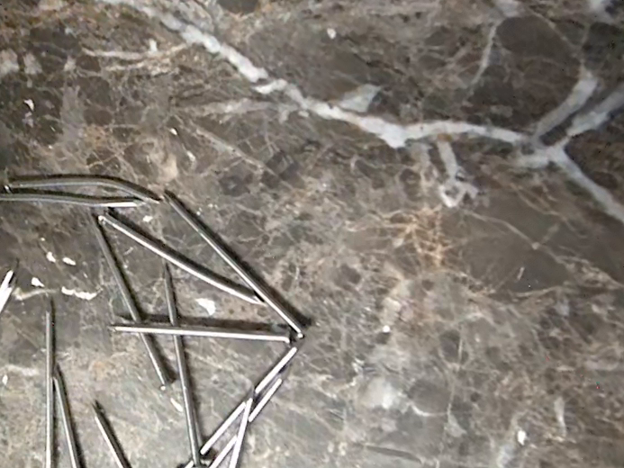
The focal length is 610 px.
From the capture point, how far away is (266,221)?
229 mm

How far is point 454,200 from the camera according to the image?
0.218 metres

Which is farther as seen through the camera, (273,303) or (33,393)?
(33,393)

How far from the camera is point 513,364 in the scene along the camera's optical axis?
217 mm

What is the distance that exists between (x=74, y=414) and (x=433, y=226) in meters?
0.161

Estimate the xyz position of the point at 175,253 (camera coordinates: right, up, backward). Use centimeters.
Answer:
(-5.5, -0.7, -23.5)

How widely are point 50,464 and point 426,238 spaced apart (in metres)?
0.177

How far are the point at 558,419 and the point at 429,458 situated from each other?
1.60 inches

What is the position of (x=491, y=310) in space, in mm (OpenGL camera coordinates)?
(54, -23, -217)

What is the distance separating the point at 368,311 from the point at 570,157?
76mm

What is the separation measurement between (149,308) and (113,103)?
8.0cm

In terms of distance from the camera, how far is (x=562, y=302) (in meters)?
0.214

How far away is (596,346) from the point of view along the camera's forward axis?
0.699ft

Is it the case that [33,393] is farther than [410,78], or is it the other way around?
[33,393]

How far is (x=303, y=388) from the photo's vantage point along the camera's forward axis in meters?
0.229

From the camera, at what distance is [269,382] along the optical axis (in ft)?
0.755

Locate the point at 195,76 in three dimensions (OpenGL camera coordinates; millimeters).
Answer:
(-46, 57, -231)

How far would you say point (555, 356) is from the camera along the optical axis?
0.705 ft

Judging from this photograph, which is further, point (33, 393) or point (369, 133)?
point (33, 393)

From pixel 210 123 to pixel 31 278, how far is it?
103 millimetres

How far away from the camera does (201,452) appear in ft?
0.771
